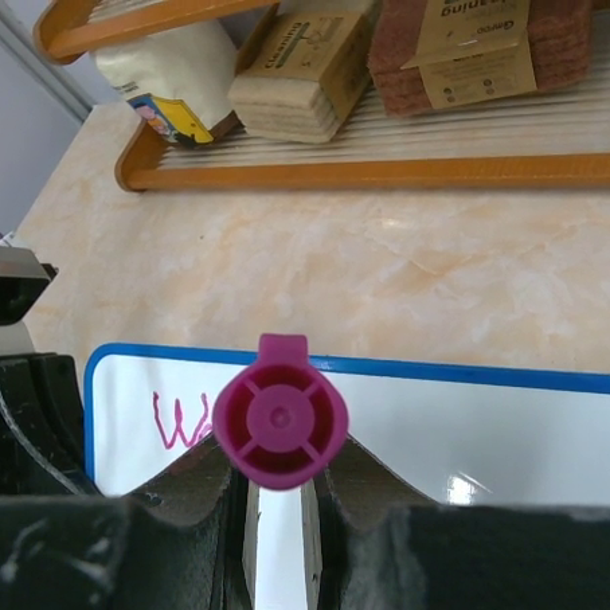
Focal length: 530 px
Determine the physical width of the magenta marker. Give it in inches.

0.7 inches.

How far back from the lens is the whiteboard?
A: 71.7 inches
B: 6.9 inches
C: 15.1 inches
D: 32.9 inches

B

